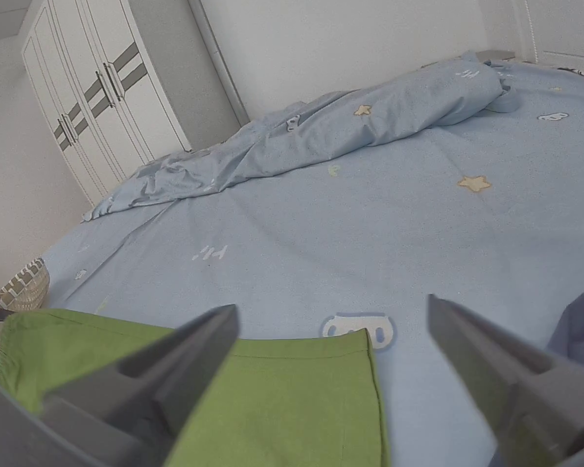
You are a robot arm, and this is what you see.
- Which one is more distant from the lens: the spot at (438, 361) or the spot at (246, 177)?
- the spot at (246, 177)
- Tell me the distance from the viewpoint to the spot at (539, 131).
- about 0.227 m
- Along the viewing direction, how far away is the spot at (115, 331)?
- about 0.250 m
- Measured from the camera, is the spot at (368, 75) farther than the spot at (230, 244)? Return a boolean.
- true
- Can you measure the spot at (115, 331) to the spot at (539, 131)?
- about 0.578 m
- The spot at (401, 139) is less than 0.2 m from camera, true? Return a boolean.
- false
